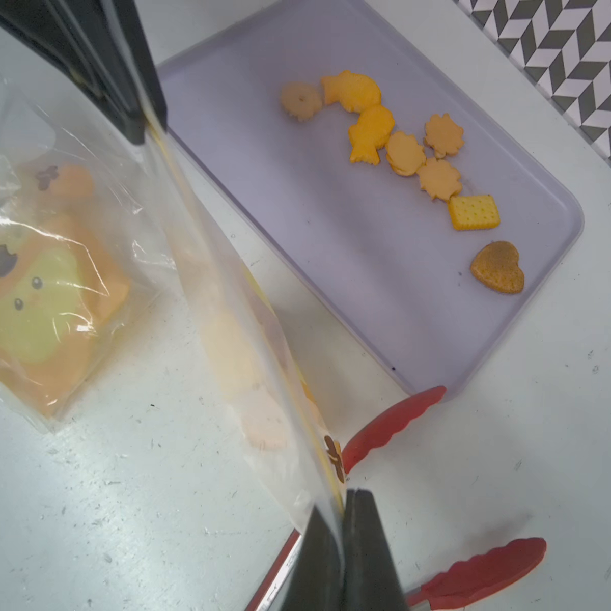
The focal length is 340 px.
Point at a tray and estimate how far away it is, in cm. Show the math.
Location: (337, 238)
Edge pixels: (226, 29), (515, 317)
Size in pixels = √((515 − 226)² + (317 − 29)²) = 408 px
Physical size ≈ 39.5 cm
Depth = focal length × physical size / size in pixels = 340 × 39.5 / 408 = 32.9 cm
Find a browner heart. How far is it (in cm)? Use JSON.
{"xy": [498, 268], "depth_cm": 31.6}
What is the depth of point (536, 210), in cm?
35.4
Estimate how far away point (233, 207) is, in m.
0.301
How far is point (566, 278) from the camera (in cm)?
33.8
